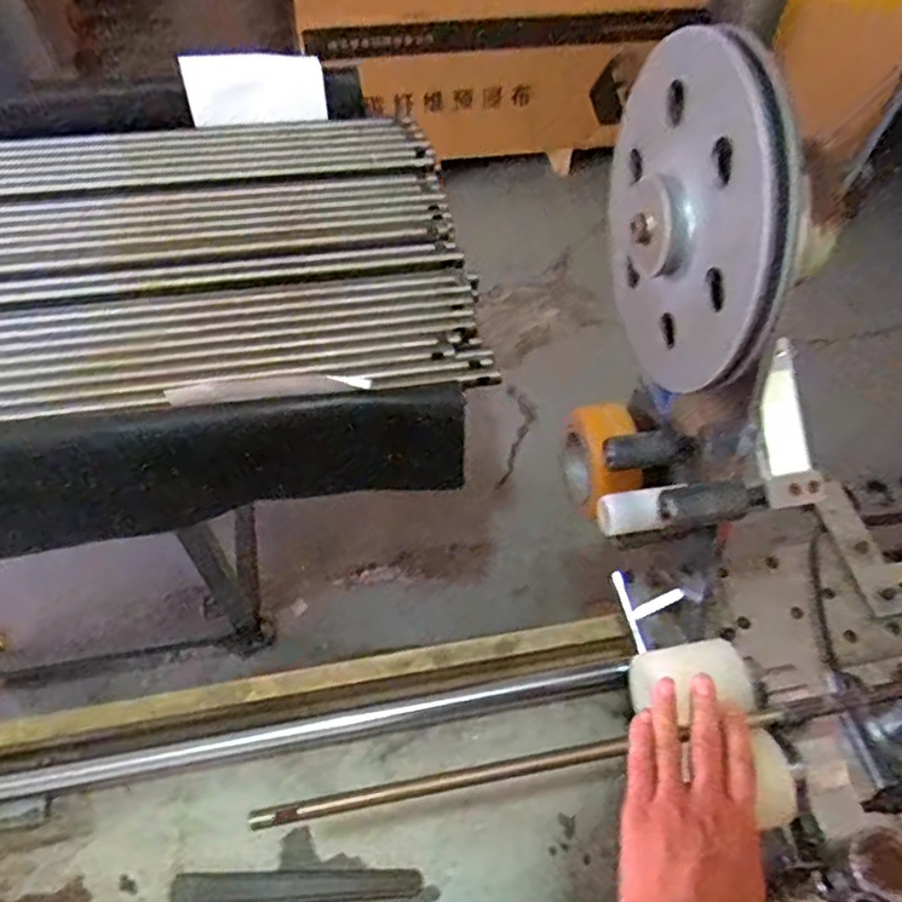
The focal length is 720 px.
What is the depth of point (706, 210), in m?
0.474
